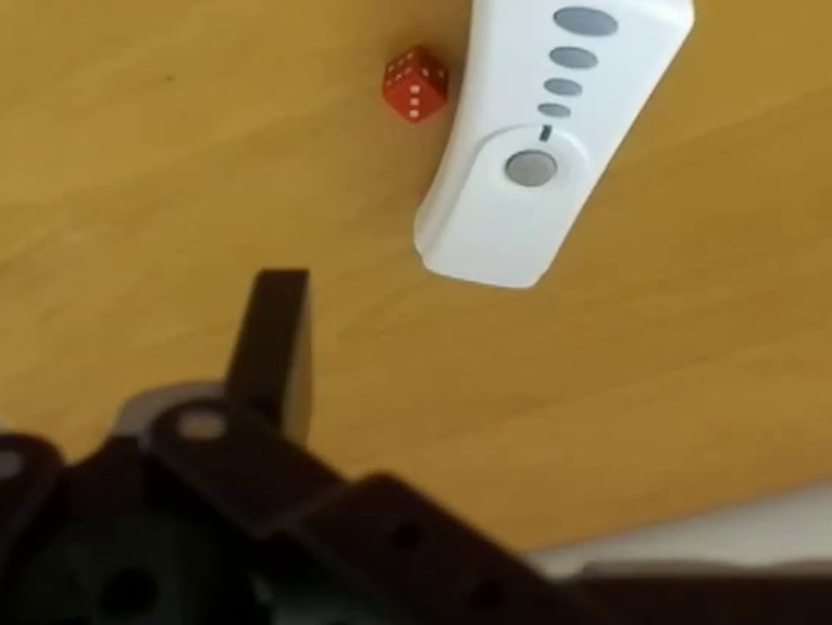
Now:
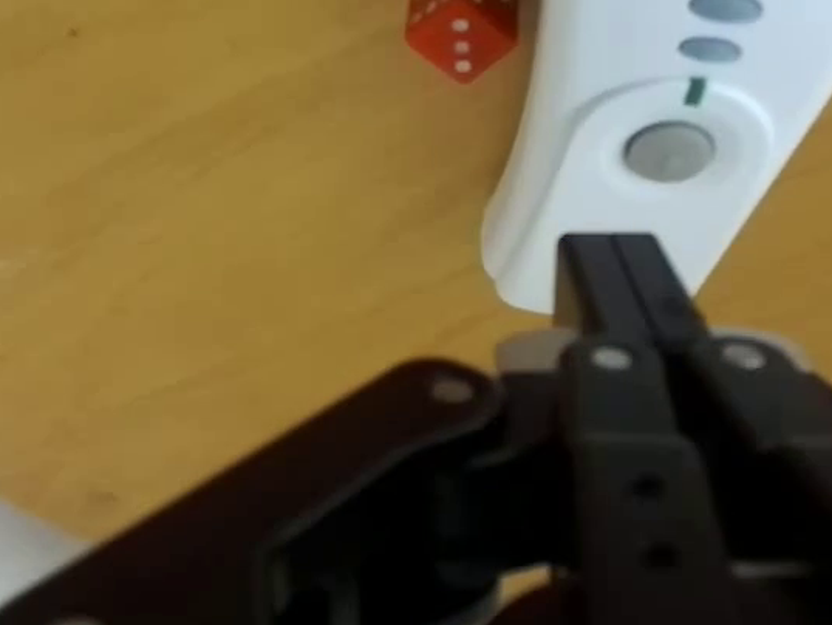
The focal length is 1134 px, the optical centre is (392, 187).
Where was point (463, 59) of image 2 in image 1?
[414, 109]
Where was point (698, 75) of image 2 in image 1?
[547, 124]
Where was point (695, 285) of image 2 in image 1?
[546, 261]
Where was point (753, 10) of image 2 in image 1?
[577, 89]
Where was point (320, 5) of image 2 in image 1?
[329, 71]
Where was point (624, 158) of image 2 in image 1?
[505, 171]
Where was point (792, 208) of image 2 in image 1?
[611, 220]
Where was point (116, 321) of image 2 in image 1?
[150, 282]
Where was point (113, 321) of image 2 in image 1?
[148, 282]
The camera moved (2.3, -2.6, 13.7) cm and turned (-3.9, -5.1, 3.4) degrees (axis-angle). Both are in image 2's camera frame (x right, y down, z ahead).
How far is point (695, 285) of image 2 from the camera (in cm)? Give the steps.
In image 1: (546, 261)
Lens distortion: small
With the camera's turn undone = (546, 261) rotated by (3.9, 5.1, -3.4) degrees = (652, 172)
Parallax in y = 172 - 285 = -113 px
Pixels from centre = 172 - 187 = -15 px
Depth = (focal length * move down - pixels from centre * move ahead) / parallax = (1134 * (-2.6) - (-15) * 13.7) / (-113) = (-2948.4 - (-205.5)) / (-113) = -2742.9 / (-113) = 24.3 cm
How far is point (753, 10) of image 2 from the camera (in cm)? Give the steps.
In image 1: (577, 89)
Lens distortion: small
With the camera's turn undone = (577, 89) rotated by (3.9, 5.1, -3.4) degrees = (676, -6)
Parallax in x = 676 - 753 = -77 px
Pixels from centre = 676 - 392 = 284 px
Depth = (focal length * move right - pixels from centre * move ahead) / parallax = (1134 * 2.3 - 284 * 13.7) / (-77) = (2608.2 - 3890.8) / (-77) = -1282.6 / (-77) = 16.7 cm
